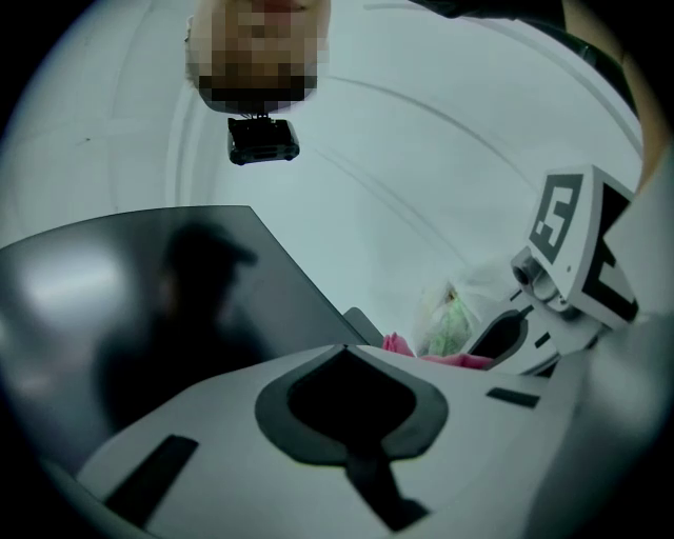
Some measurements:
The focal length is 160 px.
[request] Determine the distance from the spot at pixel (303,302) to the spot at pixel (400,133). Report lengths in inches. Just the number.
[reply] 21.4
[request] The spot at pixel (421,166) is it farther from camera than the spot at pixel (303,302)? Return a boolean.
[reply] true
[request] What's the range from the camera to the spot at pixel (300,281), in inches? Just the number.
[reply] 6.6
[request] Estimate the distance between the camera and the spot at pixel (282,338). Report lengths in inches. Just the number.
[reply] 4.6
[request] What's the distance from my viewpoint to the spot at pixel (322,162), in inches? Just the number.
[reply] 21.8
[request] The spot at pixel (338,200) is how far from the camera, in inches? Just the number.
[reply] 22.1
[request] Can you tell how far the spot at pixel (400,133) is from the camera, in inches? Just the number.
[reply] 14.6
